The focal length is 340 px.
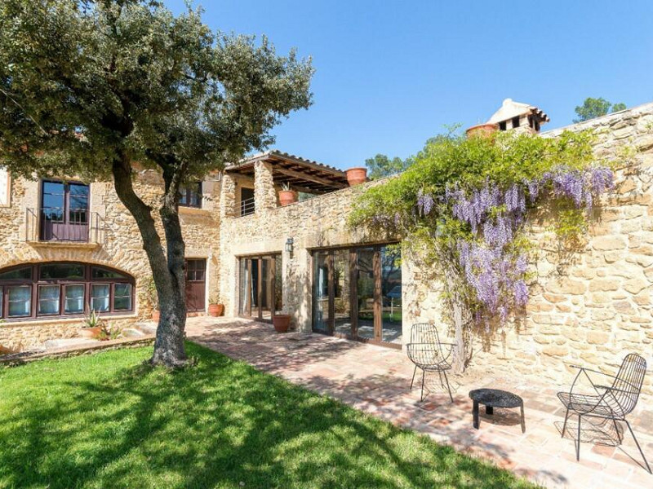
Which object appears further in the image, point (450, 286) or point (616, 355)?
point (450, 286)

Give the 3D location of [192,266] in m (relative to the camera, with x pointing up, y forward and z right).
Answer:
(-0.82, 12.48, -4.92)

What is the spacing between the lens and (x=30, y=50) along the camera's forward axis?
3654mm

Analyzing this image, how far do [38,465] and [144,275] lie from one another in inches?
364

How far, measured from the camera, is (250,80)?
5.39 meters

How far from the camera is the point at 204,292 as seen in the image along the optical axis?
12.6m

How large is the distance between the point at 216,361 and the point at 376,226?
3.94m

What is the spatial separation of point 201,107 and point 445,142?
13.5 ft

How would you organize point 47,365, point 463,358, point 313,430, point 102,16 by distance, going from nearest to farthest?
point 313,430, point 102,16, point 463,358, point 47,365

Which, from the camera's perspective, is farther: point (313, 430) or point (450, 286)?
point (450, 286)

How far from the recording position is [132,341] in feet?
25.0

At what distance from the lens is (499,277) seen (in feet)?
16.0

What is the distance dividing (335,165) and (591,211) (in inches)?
324

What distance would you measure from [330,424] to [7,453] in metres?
2.92

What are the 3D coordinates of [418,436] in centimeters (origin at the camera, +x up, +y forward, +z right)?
(-184, 325, 88)

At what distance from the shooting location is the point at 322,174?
12078mm

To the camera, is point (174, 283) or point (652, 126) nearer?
point (652, 126)

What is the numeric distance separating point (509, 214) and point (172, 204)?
211 inches

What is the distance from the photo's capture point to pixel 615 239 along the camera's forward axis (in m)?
4.20

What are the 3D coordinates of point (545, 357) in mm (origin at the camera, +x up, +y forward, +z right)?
(-1570, 4730, 3044)

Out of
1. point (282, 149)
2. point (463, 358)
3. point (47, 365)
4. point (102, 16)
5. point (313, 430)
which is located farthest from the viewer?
point (282, 149)

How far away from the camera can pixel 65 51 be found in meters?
3.92

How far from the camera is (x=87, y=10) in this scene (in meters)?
4.11
